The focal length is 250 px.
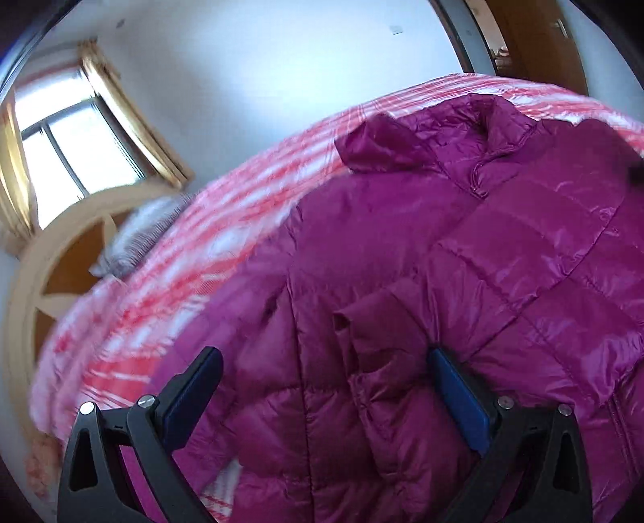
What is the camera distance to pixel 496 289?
0.101 m

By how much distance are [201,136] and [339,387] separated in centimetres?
230.4

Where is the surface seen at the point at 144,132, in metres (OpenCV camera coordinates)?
(-1.247, -1.001, 1.173)

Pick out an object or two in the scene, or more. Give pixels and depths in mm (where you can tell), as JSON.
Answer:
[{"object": "grey pillow", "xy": [141, 233], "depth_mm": 893}, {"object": "curtained window", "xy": [72, 141]}, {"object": "wooden headboard", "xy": [44, 257]}, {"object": "shiny magenta puffer jacket", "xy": [462, 257], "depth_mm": 125}]

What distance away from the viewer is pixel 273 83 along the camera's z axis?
1.484 meters

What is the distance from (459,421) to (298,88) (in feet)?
6.935

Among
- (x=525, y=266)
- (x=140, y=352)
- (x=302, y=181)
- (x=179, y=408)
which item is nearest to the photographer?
(x=179, y=408)

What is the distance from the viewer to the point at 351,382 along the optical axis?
109 mm

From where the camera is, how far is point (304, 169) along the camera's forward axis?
493mm

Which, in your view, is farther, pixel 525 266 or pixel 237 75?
pixel 237 75

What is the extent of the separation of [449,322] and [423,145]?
0.180 meters

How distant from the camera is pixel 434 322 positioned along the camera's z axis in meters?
0.111

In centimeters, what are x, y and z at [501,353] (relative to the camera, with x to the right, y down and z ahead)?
(7.7, 3.3, 8.4)

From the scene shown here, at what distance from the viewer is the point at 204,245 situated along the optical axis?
481mm

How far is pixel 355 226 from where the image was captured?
0.192 metres

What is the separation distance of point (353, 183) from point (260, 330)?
0.175 m

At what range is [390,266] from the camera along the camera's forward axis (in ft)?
0.484

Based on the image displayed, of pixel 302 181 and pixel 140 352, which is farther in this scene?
pixel 302 181
